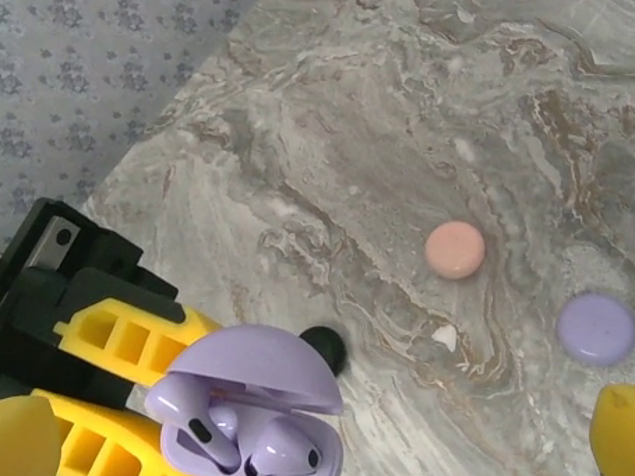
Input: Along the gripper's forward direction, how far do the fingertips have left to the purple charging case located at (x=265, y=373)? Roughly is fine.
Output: about 34 millimeters
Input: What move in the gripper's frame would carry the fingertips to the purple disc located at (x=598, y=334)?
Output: 190 millimeters to the right; 162 millimeters down; 227 millimeters forward
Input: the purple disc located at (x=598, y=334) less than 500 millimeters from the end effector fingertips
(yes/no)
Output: yes
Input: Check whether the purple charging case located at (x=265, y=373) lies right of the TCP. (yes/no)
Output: no
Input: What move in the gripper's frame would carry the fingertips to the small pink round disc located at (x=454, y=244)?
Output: 112 millimeters to the right; 146 millimeters down; 324 millimeters forward
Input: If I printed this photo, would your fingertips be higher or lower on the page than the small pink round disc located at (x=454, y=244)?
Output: lower
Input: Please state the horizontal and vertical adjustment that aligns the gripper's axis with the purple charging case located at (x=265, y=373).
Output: 14 millimeters to the left; 21 millimeters down
